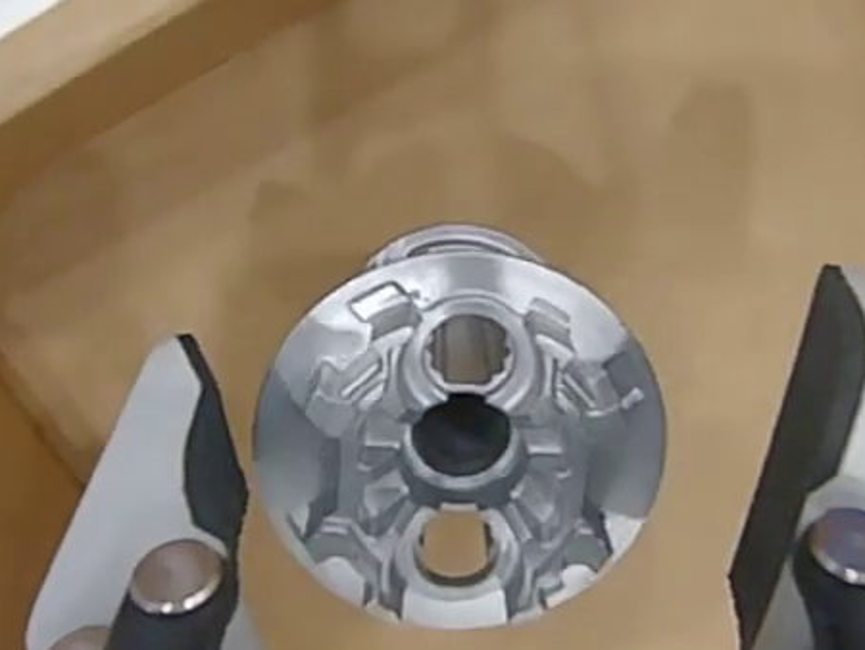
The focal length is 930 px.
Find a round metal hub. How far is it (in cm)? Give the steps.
Position in the image: (460, 437)
Endpoints: (315, 572), (605, 302)
Span in the image = √((605 - 315)² + (572 - 302)²) = 396 px
Real span ≈ 5.1 cm
Depth = focal length · real span / span in the image = 930 · 5.1 / 396 = 12.0 cm
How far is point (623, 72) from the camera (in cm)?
17.0
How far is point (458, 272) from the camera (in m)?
0.111
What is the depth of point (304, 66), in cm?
16.5
